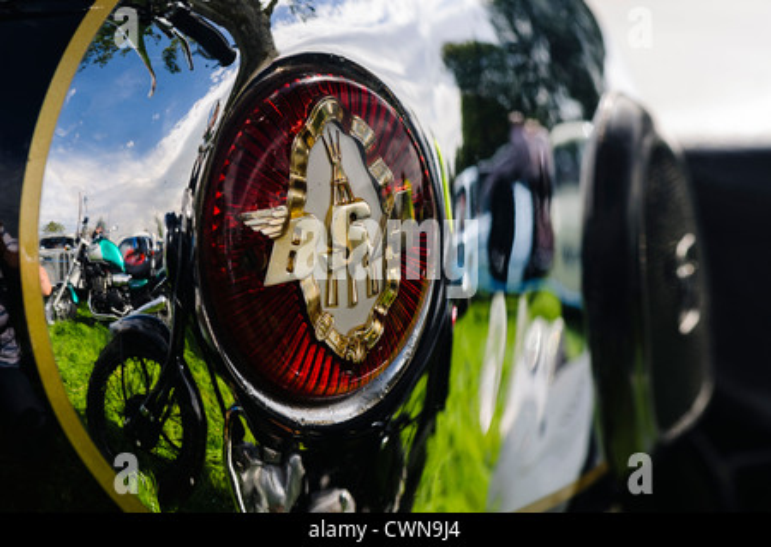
Q: How long is the bsa badge located at (317, 237), as best you can tell? Reply in plain English.
A: 78 mm end to end.
